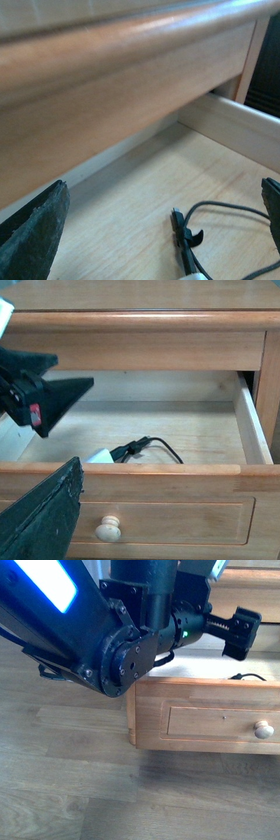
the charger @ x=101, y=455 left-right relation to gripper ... left
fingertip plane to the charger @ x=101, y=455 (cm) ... 20.1
